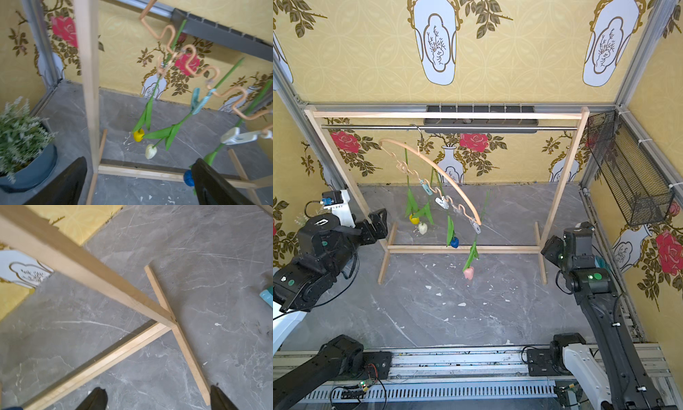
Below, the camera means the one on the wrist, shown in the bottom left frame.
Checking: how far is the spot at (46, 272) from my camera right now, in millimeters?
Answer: about 621 millimeters
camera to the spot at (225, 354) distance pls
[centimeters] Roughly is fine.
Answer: about 24 centimeters
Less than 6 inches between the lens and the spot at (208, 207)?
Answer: no
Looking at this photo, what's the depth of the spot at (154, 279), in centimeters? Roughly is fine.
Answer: about 33 centimeters
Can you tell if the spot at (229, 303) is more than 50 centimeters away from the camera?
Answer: no
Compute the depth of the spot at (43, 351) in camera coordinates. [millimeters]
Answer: about 488 millimeters
